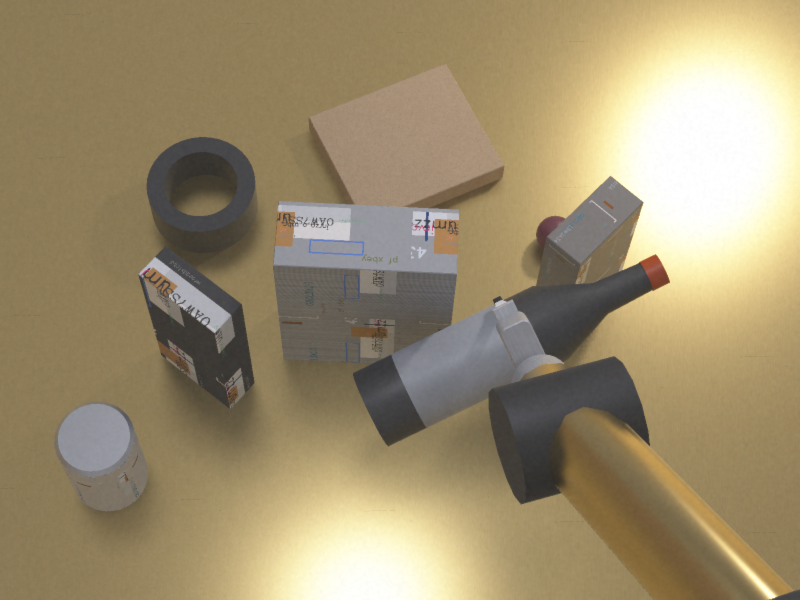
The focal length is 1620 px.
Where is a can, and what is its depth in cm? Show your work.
Position in the image: (101, 456)
Endpoints: (66, 474), (137, 438)
Size in the image = sqrt((137 - 66)^2 + (474 - 438)^2) = 80 px
Physical size: about 7.2 cm
Depth = focal length * physical size / size in the image = 1620 * 7.2 / 80 = 145.8 cm
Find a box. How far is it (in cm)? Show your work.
Position in the image: (362, 278)
Endpoints: (274, 279), (454, 288)
Size in the image = sqrt((454 - 274)^2 + (288 - 279)^2) = 180 px
Physical size: about 16.4 cm
Depth = focal length * physical size / size in the image = 1620 * 16.4 / 180 = 147.6 cm
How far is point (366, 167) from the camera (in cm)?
171.7
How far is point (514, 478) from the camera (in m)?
1.216
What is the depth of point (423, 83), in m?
1.763
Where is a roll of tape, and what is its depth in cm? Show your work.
Position in the image: (189, 166)
Endpoints: (195, 138), (209, 252)
Size in the image = sqrt((209 - 195)^2 + (252 - 138)^2) = 115 px
Physical size: about 12.1 cm
Depth = focal length * physical size / size in the image = 1620 * 12.1 / 115 = 170.5 cm
